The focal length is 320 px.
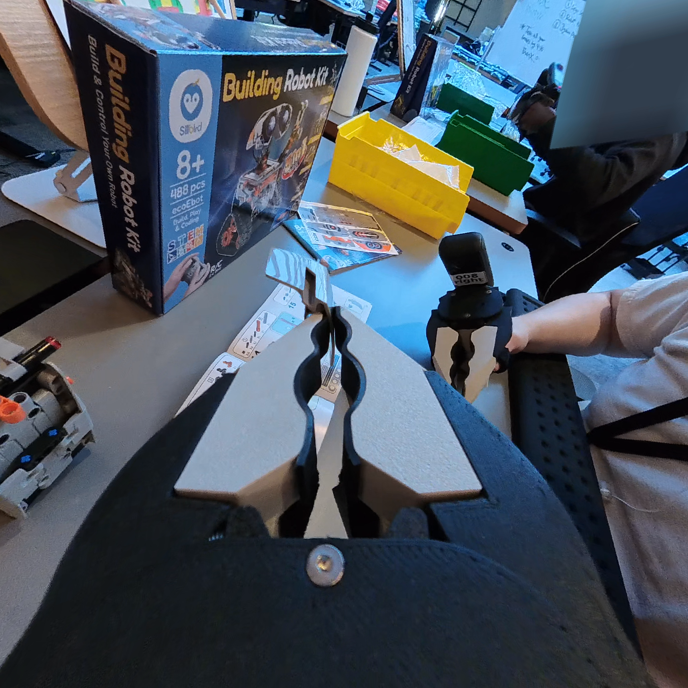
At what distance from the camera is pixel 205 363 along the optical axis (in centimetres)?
31.6

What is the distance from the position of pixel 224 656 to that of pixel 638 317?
61.1 centimetres

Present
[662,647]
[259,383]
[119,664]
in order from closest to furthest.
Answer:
1. [119,664]
2. [259,383]
3. [662,647]

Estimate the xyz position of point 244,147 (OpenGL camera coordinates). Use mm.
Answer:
(-93, 182, -296)

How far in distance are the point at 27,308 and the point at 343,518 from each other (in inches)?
13.56

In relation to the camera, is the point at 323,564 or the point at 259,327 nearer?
the point at 323,564

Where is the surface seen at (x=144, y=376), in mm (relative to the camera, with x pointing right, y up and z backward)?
(-180, -30, -286)

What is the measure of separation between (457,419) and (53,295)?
0.39 m

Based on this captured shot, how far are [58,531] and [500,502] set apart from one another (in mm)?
273

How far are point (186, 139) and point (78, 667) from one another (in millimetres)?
276

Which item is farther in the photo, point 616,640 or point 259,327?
point 259,327

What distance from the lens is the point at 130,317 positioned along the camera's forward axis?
31.7 cm

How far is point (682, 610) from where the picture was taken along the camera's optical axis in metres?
0.30

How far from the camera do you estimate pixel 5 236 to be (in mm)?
322

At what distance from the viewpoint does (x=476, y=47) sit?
142.11 inches

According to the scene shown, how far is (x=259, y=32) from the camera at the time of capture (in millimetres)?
283

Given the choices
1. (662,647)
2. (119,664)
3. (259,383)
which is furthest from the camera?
(662,647)

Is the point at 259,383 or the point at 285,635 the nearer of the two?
the point at 285,635

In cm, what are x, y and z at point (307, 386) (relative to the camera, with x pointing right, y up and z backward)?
(-1.2, -1.4, -10.1)

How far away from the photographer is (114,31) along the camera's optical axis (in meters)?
0.17

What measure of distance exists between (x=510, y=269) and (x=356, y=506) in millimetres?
640

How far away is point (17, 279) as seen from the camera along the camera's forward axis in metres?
0.30

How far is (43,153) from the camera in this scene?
1.48 m
